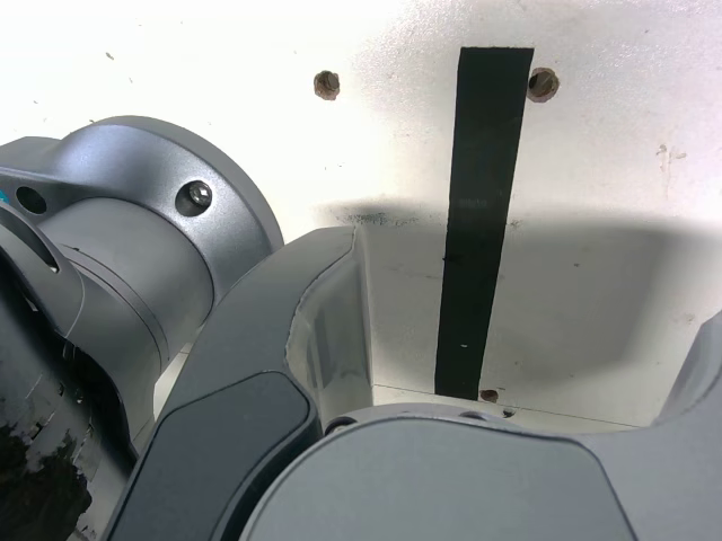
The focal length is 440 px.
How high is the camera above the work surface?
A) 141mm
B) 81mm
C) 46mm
A
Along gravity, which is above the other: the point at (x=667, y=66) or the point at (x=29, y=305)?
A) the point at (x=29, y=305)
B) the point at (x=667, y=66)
A
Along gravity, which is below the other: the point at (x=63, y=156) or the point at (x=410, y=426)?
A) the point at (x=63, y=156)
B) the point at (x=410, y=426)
A
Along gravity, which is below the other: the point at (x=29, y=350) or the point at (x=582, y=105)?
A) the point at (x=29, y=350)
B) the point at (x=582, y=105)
B
